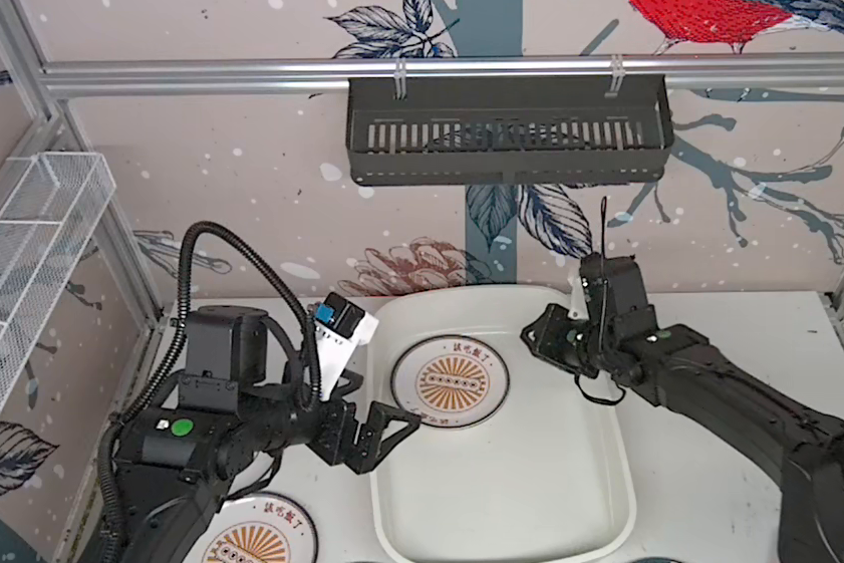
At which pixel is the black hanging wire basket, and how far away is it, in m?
(400, 129), 0.956 m
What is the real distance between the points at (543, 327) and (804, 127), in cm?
51.5
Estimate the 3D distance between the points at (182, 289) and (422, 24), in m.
0.543
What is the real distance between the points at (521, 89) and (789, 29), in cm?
35.1
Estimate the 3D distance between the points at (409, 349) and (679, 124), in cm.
51.3
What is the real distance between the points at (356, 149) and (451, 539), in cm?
52.1
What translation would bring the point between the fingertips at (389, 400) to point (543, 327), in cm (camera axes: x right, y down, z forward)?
17.2, -8.2, 10.8
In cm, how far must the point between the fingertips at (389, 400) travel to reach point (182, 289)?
25.0
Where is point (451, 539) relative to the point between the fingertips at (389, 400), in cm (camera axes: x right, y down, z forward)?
6.1, 18.8, 18.5
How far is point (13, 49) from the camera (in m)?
0.899
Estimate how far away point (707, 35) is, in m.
0.939
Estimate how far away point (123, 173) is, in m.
1.080
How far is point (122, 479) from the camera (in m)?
0.508
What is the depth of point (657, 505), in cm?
102.3
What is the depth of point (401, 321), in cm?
112.1
